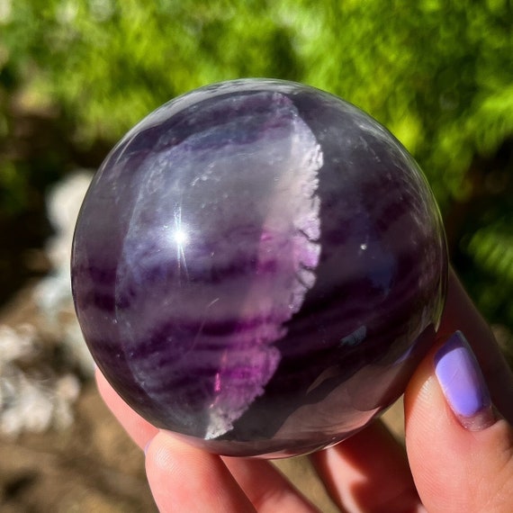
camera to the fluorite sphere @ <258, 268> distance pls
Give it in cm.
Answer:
around 15.7 cm
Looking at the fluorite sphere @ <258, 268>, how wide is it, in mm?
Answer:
around 60 mm
